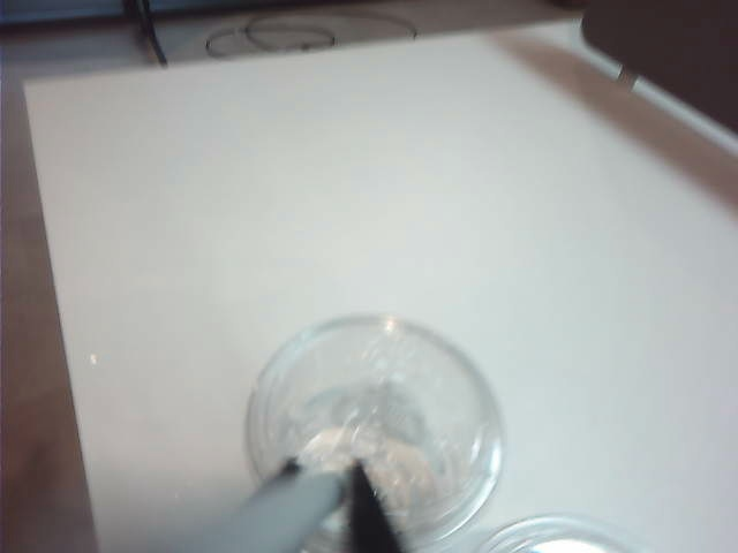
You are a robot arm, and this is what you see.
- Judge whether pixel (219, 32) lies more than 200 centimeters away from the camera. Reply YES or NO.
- YES
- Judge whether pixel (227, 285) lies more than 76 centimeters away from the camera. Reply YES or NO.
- NO
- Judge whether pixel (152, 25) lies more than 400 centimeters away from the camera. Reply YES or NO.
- NO
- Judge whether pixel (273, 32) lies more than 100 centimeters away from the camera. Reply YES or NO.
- YES
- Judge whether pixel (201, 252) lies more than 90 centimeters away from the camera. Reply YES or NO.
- NO
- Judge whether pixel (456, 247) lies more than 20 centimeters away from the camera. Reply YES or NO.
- YES
